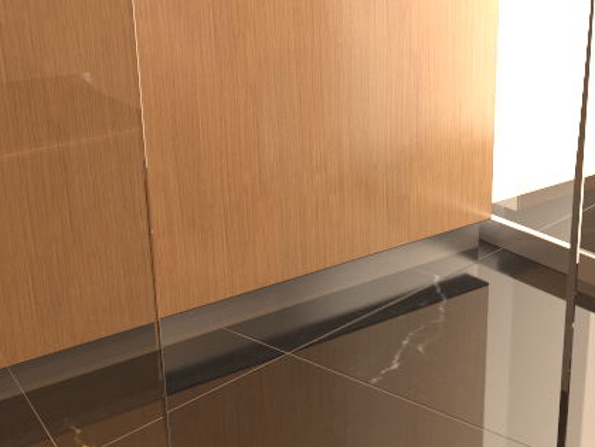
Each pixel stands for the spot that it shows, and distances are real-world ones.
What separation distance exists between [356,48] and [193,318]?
777mm

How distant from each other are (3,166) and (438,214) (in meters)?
2.23

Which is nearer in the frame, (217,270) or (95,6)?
(95,6)

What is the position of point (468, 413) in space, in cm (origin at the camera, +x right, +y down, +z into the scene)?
(38, 42, 273)

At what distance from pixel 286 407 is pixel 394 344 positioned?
1.33 feet

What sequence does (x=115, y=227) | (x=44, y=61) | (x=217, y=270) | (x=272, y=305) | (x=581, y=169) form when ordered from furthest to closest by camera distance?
(x=272, y=305), (x=217, y=270), (x=581, y=169), (x=115, y=227), (x=44, y=61)

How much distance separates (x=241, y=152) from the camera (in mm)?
3016

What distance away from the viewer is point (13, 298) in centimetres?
139

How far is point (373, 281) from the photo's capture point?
3.45 meters

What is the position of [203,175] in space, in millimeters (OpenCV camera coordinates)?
(-217, -110, 2969)

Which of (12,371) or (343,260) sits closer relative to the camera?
(12,371)

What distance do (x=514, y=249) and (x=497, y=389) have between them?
85 centimetres

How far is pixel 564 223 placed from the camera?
343 centimetres

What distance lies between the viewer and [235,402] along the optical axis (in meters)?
2.82

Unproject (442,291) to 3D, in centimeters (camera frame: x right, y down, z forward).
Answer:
(39, 18, 337)

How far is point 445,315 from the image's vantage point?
10.6 ft

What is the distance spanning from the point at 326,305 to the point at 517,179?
690mm

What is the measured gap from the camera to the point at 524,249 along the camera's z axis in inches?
141

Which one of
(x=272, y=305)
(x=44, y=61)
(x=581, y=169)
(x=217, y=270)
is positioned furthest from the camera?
(x=272, y=305)

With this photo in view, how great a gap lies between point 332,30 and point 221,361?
2.75 feet

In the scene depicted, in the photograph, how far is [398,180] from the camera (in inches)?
131

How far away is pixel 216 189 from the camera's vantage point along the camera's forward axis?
9.85 feet

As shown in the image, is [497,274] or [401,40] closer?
[401,40]
